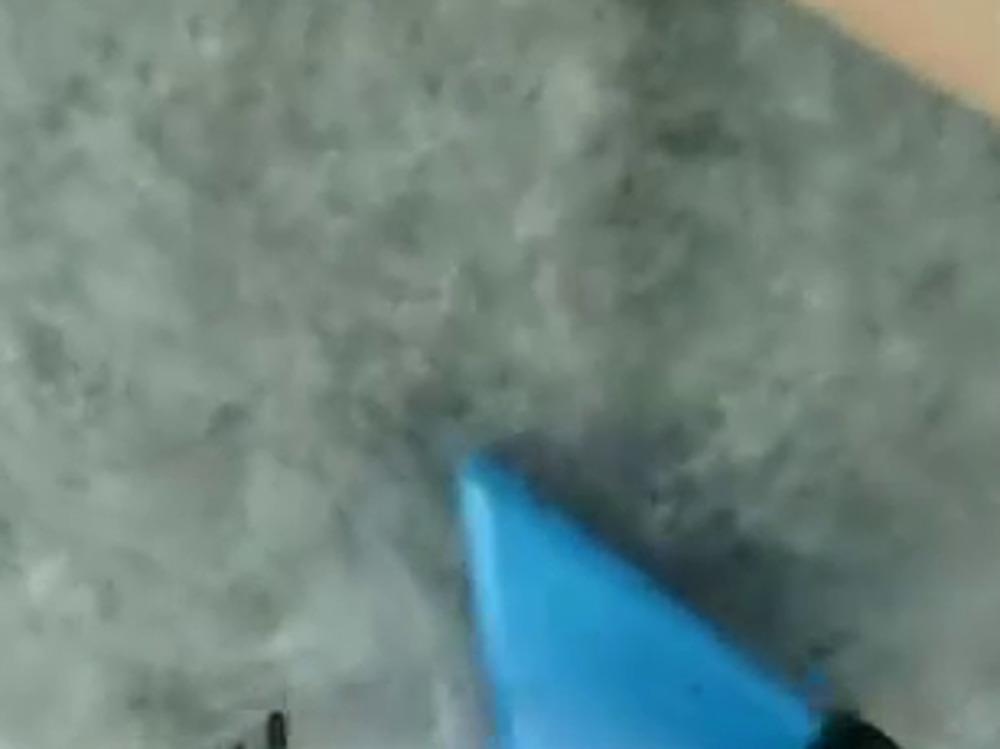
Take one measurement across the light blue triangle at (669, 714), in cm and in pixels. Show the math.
Real span ≈ 2.5 cm
Edges: (492, 738), (806, 696)
Span in pixels = sqrt((806 - 492)^2 + (738 - 696)^2) = 317 px
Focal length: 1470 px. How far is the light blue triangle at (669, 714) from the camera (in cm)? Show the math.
Distance = focal length * real span / span in pixels = 1470 * 2.5 / 317 = 11.6 cm
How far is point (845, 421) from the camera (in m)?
0.111
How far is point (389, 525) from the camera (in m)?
0.116
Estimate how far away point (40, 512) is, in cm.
11.6
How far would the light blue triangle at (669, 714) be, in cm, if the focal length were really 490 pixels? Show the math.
Distance = focal length * real span / span in pixels = 490 * 2.5 / 317 = 3.9 cm
